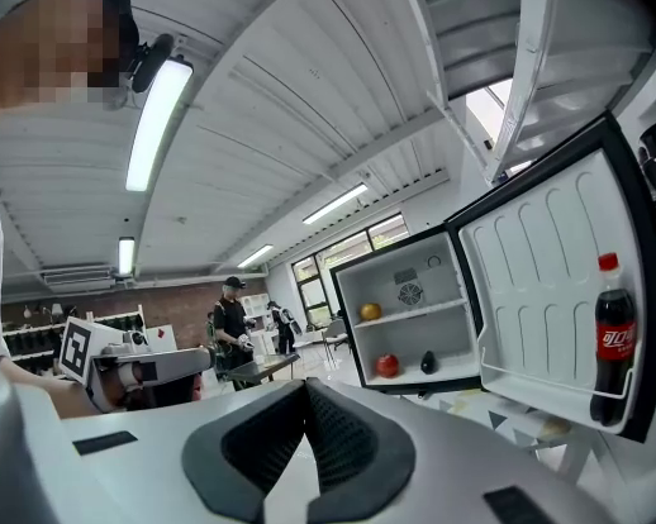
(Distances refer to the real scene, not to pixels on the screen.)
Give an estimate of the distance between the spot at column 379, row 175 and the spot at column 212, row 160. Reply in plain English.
Around 2.58 m, point to point.
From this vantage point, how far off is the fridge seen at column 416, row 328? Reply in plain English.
Roughly 0.71 m from the viewpoint.
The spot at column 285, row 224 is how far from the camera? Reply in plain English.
The camera is 3.82 m from the spot at column 285, row 224.
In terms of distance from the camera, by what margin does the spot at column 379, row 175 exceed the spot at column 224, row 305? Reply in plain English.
Looks like 1.09 m.
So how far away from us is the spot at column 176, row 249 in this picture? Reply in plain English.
It's 3.05 m away.
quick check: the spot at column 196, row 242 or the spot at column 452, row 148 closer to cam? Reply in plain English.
Pretty sure it's the spot at column 452, row 148.
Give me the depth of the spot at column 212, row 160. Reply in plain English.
Estimated at 1.75 m.
